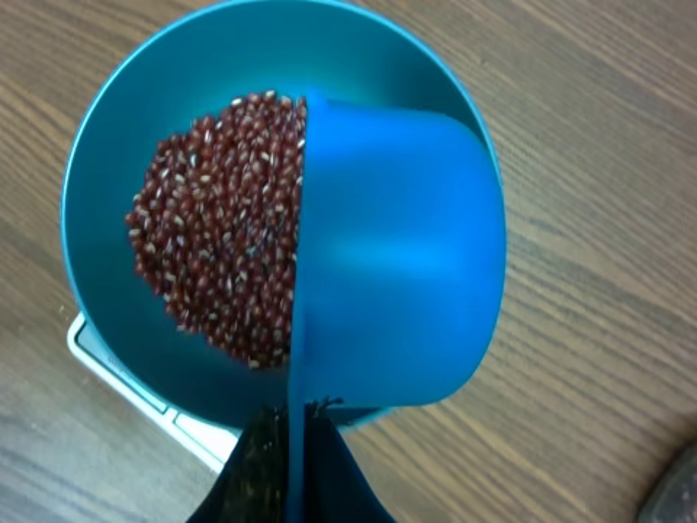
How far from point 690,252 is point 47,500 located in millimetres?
407

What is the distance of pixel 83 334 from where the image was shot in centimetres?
25.3

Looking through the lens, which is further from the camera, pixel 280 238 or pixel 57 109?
pixel 57 109

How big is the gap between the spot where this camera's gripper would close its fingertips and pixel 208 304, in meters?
0.130

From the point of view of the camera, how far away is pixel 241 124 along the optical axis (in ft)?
0.712

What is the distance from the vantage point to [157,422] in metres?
0.257

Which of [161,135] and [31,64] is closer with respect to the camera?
[161,135]

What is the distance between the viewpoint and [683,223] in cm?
29.0

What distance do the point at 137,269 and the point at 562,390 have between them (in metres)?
0.243

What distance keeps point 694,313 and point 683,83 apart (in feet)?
0.436

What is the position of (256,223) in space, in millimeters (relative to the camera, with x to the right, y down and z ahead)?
(-44, -18, 220)

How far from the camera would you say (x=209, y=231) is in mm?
215

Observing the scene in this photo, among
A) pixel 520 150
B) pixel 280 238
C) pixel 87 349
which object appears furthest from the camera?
pixel 520 150

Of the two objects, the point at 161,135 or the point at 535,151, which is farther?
the point at 535,151

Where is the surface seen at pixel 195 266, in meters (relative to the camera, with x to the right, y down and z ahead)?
(-0.071, 0.002, 0.211)

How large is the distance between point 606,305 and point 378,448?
0.156 metres

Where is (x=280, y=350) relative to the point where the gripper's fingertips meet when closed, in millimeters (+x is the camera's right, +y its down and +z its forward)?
(-22, 7, 123)

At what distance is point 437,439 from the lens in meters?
0.281

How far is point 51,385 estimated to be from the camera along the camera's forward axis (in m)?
0.266

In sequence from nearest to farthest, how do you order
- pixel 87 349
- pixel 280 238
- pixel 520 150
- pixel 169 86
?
pixel 169 86
pixel 280 238
pixel 87 349
pixel 520 150

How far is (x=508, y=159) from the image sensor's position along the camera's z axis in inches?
11.17

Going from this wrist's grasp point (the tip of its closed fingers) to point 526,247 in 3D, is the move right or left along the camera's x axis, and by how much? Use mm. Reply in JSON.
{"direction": "right", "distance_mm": 112}

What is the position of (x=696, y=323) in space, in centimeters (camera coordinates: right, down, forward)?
(19.9, 3.6, 29.0)

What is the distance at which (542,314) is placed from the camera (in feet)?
0.933

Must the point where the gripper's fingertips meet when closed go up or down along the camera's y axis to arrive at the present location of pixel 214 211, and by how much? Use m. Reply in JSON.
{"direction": "up", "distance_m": 0.058}

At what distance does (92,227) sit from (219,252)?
57mm

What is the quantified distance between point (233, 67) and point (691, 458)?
1.028 feet
